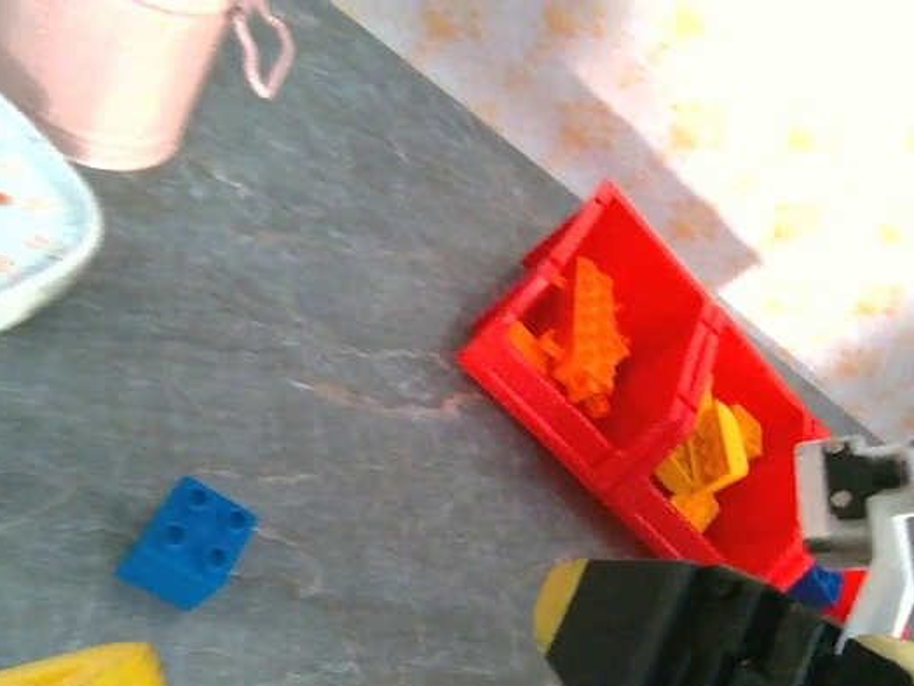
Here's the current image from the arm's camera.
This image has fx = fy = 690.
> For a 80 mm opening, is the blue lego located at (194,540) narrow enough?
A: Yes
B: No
A: Yes
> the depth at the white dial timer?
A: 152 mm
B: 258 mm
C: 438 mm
B: 258 mm
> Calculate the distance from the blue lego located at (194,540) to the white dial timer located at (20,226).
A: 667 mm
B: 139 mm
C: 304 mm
B: 139 mm
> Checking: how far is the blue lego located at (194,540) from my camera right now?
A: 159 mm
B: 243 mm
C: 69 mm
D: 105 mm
B: 243 mm
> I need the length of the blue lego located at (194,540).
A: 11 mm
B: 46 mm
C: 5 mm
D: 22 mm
B: 46 mm
